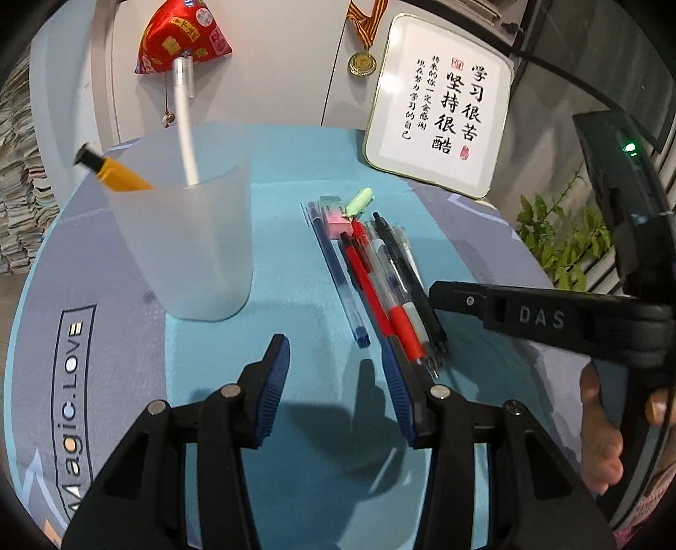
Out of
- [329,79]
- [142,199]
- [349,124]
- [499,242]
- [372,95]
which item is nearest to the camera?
[142,199]

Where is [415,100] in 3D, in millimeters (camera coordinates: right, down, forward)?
(96, -221, 262)

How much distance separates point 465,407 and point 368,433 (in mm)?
74

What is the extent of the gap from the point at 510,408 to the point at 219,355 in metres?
0.142

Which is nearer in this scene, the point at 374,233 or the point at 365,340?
the point at 365,340

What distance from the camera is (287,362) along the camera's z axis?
11.0cm

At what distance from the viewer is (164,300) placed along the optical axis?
122 mm

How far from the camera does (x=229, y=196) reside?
92 mm

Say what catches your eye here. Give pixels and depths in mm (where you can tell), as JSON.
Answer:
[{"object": "framed calligraphy board", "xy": [439, 110], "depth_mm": 268}, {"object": "red ornament", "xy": [182, 38]}, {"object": "teal mat", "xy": [287, 262], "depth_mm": 185}, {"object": "green highlighter", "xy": [359, 199], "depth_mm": 227}, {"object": "orange pen", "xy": [113, 173]}, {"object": "pink eraser", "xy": [338, 224], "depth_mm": 208}]

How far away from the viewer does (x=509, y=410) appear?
62mm

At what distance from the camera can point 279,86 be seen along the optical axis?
448mm

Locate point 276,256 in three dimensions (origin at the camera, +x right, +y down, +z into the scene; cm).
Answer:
(-4.6, -1.5, 18.6)

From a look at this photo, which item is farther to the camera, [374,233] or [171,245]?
[374,233]

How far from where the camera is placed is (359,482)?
102mm

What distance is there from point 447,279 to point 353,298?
90 mm

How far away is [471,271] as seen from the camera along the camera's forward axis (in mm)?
224

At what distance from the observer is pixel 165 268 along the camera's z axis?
0.328 ft
